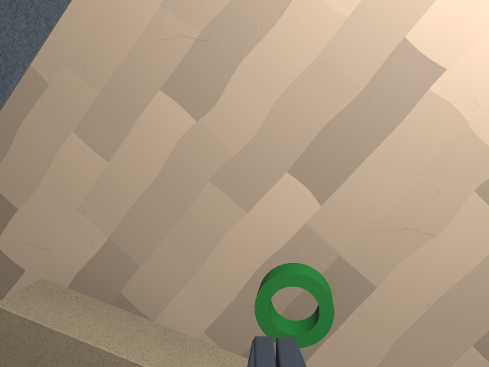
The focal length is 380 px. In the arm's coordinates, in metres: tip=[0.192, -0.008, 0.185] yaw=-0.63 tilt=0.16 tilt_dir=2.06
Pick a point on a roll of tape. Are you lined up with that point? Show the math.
Roll of tape: pixel (295, 328)
Where the gripper would land: (289, 253)
Offset right in the image: about 0.006 m
Offset up in the image: about -0.047 m
Image right, in the arm's axes = (cos(yaw), sin(yaw)) = (cos(-0.63), sin(-0.63)) = (0.808, -0.589)
Image up, in the arm's axes = (-sin(yaw), cos(yaw)) = (0.589, 0.808)
Move = offset right * image right + offset up * image up = 0.006 * (0.808, -0.589) + (-0.047) * (0.589, 0.808) = (-0.023, -0.042) m
Target = tip + move = (0.192, -0.008) + (-0.023, -0.042) = (0.169, -0.050) m
Length of the move = sqrt((-0.023)^2 + (-0.042)^2) = 0.048 m
Lined up (within 0.02 m)? 0.048 >= 0.02, so no
